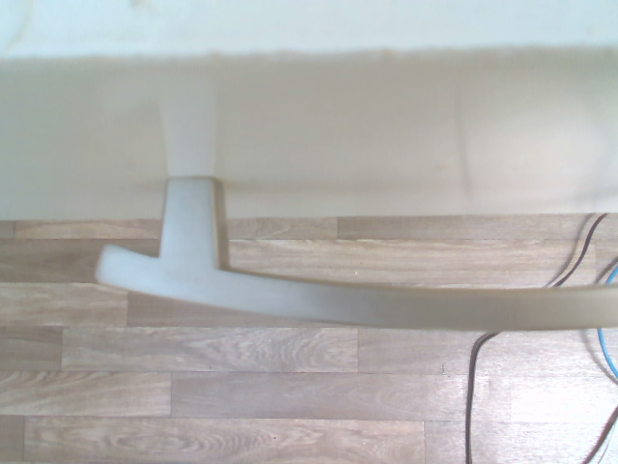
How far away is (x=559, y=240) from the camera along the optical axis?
85.5 centimetres

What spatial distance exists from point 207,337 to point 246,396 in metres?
0.104

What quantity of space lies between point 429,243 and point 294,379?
282 millimetres

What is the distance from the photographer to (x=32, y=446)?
2.862 ft

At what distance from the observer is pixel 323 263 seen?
0.870 meters

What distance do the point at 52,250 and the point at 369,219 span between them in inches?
18.89

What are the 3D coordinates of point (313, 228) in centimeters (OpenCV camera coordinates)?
(0.7, -1.0, 87.4)

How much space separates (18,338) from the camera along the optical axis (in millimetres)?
884

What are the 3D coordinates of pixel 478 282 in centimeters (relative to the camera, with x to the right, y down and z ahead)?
(24.8, 7.0, 85.7)

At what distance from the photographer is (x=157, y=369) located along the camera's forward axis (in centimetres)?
87.0

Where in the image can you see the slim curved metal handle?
(319,295)

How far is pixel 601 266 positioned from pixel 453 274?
20.9cm

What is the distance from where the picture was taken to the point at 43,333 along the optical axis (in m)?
0.883

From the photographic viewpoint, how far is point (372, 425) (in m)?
0.849

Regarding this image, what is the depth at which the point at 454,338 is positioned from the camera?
0.853m
